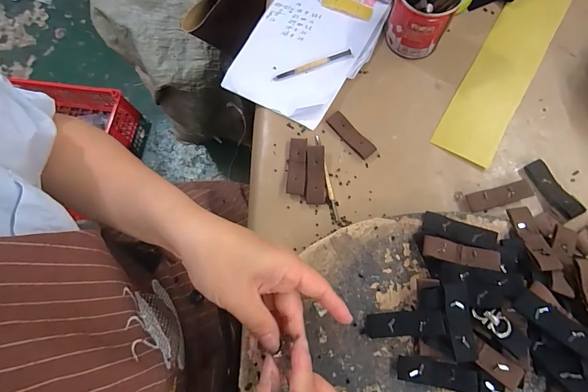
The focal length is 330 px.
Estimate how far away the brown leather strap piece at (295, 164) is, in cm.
35.4
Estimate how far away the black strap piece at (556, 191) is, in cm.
33.5
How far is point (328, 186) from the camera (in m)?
0.348
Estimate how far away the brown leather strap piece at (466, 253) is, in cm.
29.4
